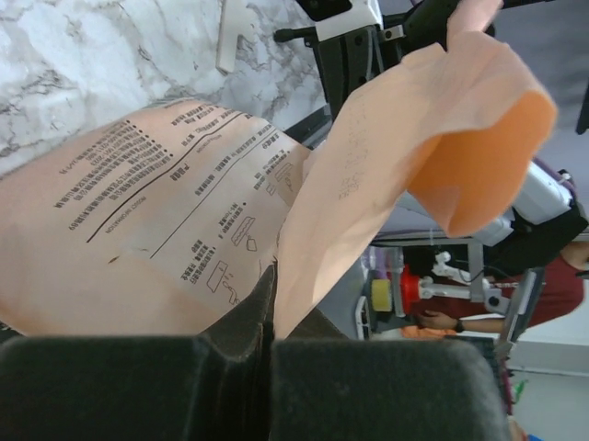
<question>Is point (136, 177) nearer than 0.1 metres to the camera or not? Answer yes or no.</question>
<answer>no</answer>
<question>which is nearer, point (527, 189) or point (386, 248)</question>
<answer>point (527, 189)</answer>
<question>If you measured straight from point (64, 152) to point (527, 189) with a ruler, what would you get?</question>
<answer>0.493 metres</answer>
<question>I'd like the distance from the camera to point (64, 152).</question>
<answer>0.217 metres</answer>
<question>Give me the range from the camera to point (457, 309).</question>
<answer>1.428 metres</answer>
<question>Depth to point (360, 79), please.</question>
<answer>0.302 metres</answer>
